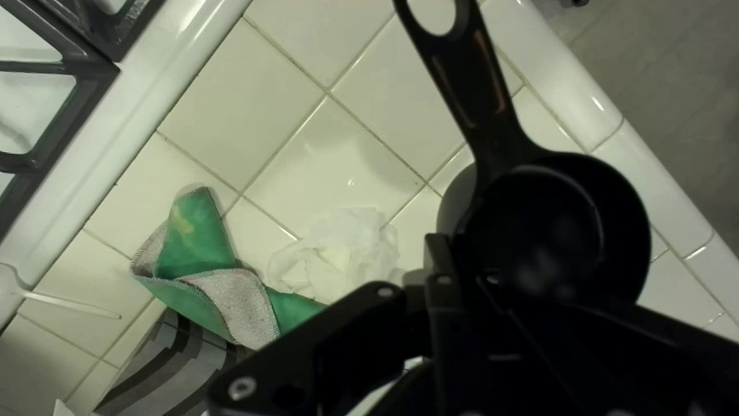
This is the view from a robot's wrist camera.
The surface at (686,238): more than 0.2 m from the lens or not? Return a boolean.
True

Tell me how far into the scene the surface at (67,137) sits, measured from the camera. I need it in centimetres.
It's about 33.5 cm away.

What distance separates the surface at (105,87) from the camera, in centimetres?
Close to 32.3 cm.

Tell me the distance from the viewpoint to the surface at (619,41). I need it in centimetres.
Roughly 124.9 cm.

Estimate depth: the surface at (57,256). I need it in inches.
It's 14.9 in away.

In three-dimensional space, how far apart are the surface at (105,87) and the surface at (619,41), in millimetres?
That's roughly 1373 mm.

